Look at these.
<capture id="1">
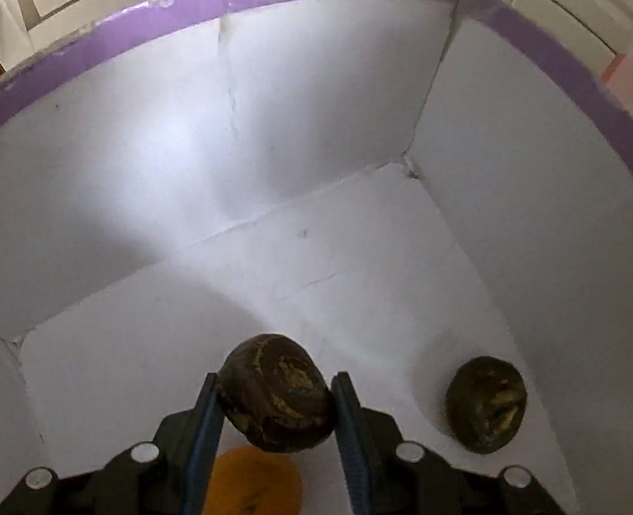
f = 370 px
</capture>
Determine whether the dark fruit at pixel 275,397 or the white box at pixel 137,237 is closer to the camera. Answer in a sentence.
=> The dark fruit is the nearer one.
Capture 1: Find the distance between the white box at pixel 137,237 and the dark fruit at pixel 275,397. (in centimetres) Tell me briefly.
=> approx 9.9 cm
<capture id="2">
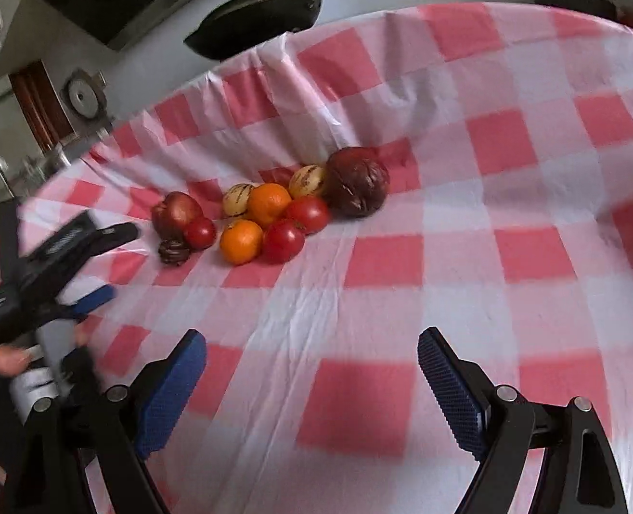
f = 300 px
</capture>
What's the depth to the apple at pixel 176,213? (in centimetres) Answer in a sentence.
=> It's roughly 31.0 cm from the lens.
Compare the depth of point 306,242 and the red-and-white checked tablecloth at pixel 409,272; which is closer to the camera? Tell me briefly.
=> Closer: the red-and-white checked tablecloth at pixel 409,272
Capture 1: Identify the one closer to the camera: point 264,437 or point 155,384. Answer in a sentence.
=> Point 264,437 is closest.
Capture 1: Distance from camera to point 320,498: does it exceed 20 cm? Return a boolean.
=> false
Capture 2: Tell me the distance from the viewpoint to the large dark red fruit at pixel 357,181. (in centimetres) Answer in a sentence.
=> It's roughly 23.6 cm from the lens.
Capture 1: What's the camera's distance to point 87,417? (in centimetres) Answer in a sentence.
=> The camera is 13.3 cm from point 87,417.
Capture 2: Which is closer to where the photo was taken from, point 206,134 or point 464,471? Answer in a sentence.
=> I'd say point 464,471.
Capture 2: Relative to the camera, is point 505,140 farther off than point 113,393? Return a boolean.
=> true
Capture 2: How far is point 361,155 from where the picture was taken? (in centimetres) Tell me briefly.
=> 24.3 cm, roughly.
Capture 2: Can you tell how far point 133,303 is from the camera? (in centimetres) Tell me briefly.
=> 28.5 cm.
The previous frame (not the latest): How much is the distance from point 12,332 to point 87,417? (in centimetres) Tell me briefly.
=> Straight line: 6.1 cm.
